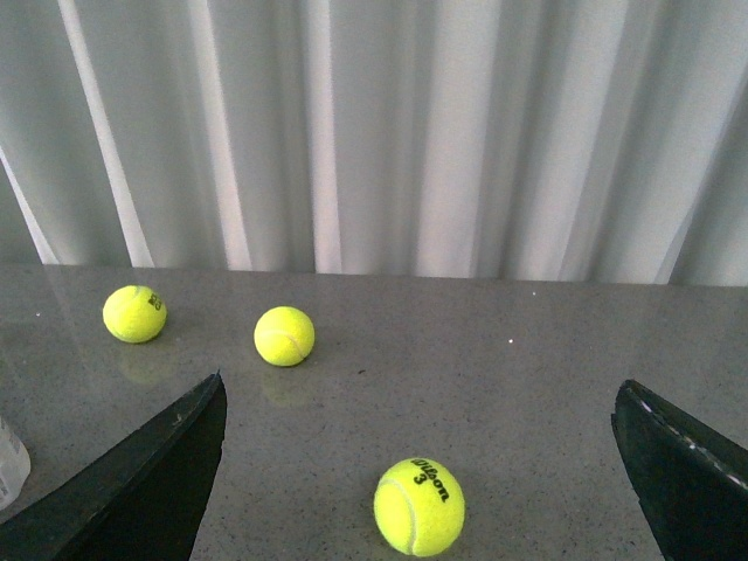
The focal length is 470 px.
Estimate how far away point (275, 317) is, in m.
0.518
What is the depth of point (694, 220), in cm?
67.7
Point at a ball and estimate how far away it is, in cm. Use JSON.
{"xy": [418, 501], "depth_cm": 32.4}
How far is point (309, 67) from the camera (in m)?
0.586
